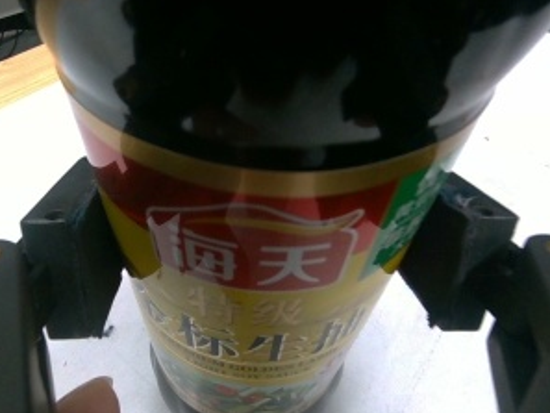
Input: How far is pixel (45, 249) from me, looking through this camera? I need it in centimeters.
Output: around 6.6 centimeters
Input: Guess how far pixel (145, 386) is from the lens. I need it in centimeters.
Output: around 14.4 centimeters
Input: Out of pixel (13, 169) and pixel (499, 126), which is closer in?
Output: pixel (13, 169)
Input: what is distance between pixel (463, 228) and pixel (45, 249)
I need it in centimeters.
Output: around 7.6 centimeters
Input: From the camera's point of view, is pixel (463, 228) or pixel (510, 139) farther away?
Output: pixel (510, 139)
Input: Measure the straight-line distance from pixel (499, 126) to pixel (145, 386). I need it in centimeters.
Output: around 26.2 centimeters
